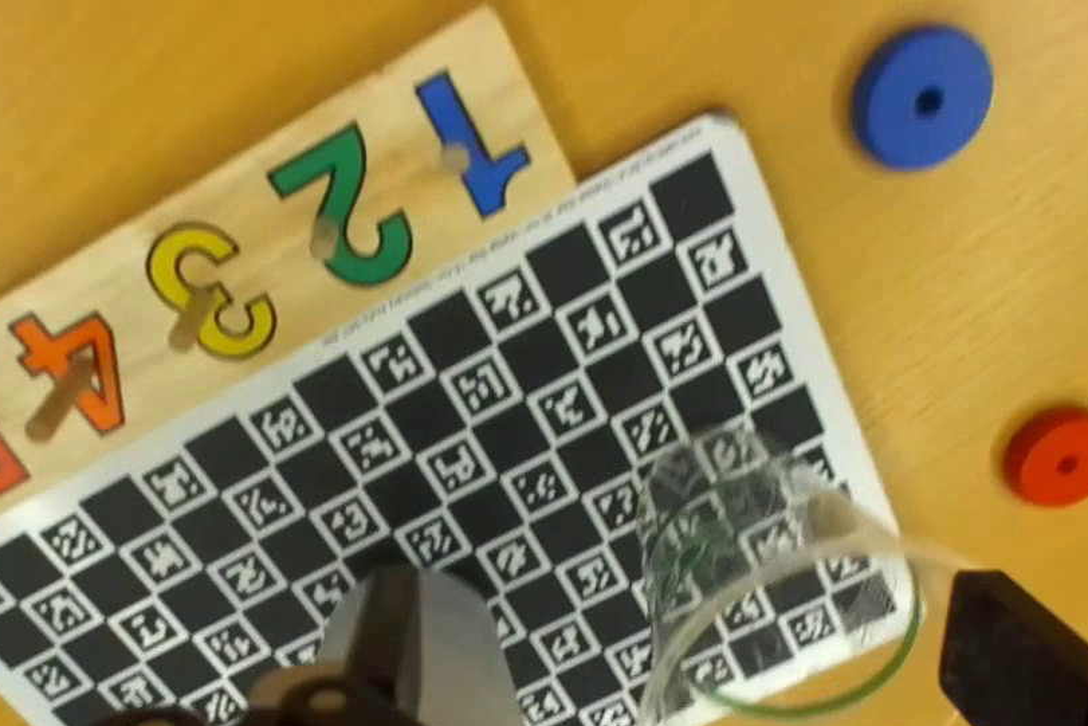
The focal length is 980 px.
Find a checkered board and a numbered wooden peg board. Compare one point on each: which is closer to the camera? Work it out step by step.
Checkered board: at (446, 439), depth: about 31.3 cm
Numbered wooden peg board: at (344, 177), depth: about 27.0 cm
Depths: 27.0 < 31.3
Closer to the camera: numbered wooden peg board
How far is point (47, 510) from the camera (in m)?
0.313
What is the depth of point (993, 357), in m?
0.331
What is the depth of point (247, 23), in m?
0.256
